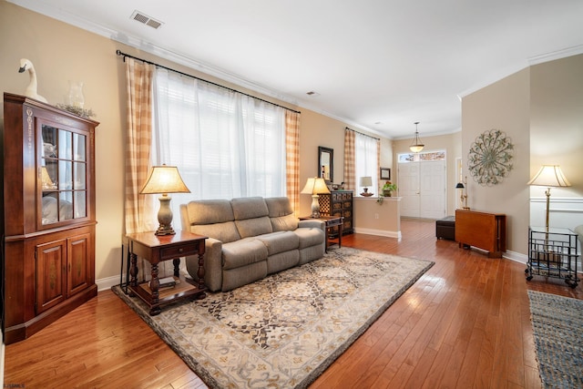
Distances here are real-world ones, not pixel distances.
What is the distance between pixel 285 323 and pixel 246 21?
3029 mm

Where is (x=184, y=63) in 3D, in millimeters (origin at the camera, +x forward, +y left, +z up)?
(3502, 1462, 1792)

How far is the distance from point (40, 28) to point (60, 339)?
2835 millimetres

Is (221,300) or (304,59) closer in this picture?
(221,300)

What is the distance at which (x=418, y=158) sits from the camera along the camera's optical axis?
8.79 meters

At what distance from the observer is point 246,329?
2049mm

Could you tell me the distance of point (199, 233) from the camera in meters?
3.08

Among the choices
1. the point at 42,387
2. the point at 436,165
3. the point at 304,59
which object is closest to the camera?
the point at 42,387

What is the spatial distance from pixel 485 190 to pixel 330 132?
3.31 meters

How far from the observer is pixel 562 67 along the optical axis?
11.4 feet

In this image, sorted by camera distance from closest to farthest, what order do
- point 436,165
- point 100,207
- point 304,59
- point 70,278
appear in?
1. point 70,278
2. point 100,207
3. point 304,59
4. point 436,165

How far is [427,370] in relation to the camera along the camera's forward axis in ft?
5.29

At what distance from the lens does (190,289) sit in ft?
8.68

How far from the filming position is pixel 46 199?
2.22m

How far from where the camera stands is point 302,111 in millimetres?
5438

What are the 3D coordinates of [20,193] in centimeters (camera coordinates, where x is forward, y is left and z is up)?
(196, 207, 1)

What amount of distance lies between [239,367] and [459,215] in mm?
4702

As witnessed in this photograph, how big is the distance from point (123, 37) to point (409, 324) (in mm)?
4197

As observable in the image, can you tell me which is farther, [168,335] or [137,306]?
[137,306]

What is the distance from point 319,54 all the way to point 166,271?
3.47 metres

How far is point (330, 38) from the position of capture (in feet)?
10.1

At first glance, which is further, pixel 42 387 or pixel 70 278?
pixel 70 278

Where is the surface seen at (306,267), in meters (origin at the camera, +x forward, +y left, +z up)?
(3.60, -0.21, -1.02)
